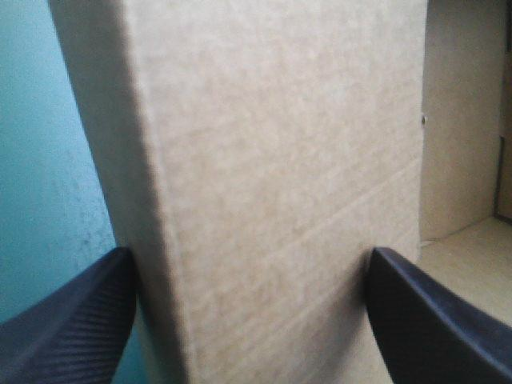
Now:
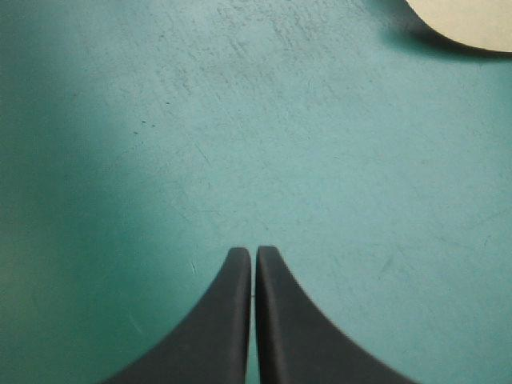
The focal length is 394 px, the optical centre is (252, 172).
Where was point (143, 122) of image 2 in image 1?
out of view
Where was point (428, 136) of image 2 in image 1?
out of view
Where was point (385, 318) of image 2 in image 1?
out of view
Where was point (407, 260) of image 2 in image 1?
out of view
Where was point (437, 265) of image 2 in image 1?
out of view
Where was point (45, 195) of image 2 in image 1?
out of view
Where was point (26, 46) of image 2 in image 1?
out of view
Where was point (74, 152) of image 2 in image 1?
out of view
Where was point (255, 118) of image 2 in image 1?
out of view
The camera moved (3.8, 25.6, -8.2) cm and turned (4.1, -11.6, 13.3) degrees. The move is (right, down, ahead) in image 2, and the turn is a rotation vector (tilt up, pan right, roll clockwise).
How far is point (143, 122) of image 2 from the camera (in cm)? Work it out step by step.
Match in image 1: out of view, so can't triangulate
Depth by eye: about 37.4 cm
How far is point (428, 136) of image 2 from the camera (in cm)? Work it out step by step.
Match in image 1: out of view, so can't triangulate
Depth by eye: about 36.1 cm
